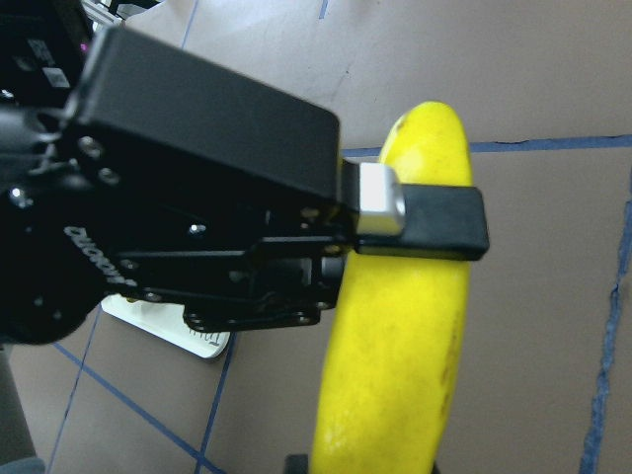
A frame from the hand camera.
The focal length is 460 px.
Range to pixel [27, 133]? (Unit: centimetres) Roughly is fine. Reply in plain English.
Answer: The depth of pixel [27, 133] is 11 centimetres.
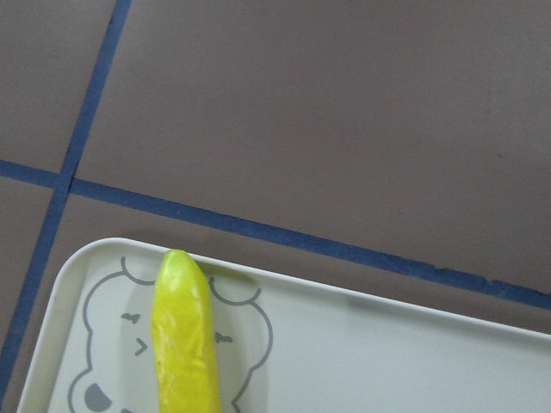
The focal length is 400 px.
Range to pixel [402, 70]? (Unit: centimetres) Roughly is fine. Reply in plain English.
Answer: The depth of pixel [402, 70] is 25 centimetres.
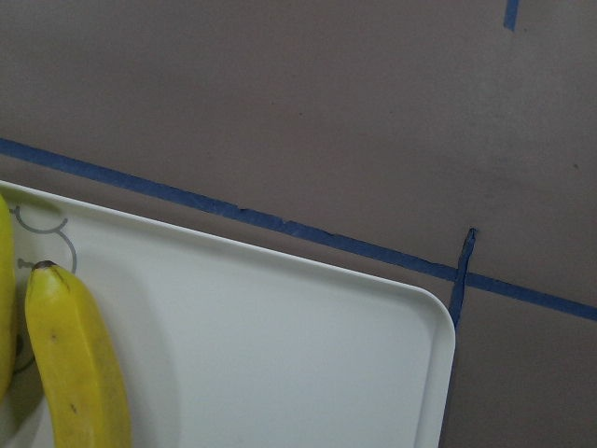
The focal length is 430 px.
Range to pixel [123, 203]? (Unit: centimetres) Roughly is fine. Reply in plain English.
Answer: The depth of pixel [123, 203] is 28 centimetres.
